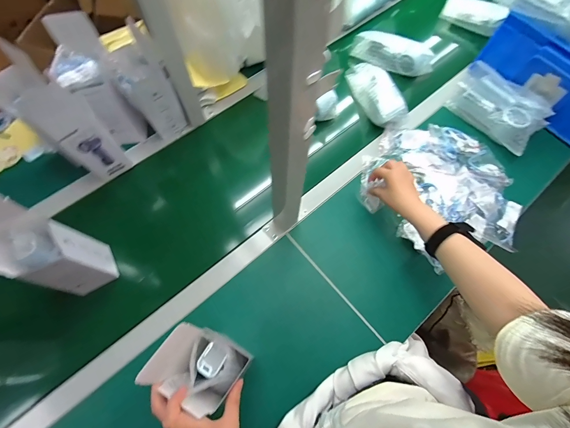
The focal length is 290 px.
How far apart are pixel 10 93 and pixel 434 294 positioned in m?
0.887

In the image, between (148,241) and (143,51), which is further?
(148,241)

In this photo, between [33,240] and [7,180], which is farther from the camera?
[7,180]

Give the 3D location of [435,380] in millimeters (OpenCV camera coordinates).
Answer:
(205, 226, 394)

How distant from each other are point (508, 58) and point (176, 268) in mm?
1029

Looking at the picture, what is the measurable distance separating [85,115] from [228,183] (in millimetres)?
490

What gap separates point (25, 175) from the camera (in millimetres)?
647

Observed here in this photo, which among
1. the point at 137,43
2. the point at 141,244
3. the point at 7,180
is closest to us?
the point at 137,43

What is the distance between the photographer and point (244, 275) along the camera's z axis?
0.597m

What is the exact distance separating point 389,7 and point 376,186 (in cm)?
70.5

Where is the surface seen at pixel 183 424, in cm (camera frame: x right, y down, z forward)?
(-10.8, 22.3, 30.6)

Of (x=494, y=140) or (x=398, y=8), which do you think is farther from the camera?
(x=398, y=8)

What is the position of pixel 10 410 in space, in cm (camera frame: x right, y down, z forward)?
(-62.8, 44.9, 66.0)

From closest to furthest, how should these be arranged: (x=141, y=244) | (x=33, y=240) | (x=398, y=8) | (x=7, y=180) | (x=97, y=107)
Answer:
(x=33, y=240), (x=97, y=107), (x=7, y=180), (x=141, y=244), (x=398, y=8)

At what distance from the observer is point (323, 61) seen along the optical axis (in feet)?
0.822

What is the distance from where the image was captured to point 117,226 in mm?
728

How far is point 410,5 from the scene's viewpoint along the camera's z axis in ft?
2.924

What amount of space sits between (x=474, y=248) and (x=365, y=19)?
73.4 centimetres

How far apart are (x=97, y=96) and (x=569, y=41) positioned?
0.951 m

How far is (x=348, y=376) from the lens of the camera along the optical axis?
1.496ft

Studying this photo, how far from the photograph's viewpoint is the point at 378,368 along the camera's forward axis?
1.441 ft

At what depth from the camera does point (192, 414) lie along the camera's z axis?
0.317m

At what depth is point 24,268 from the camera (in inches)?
16.57
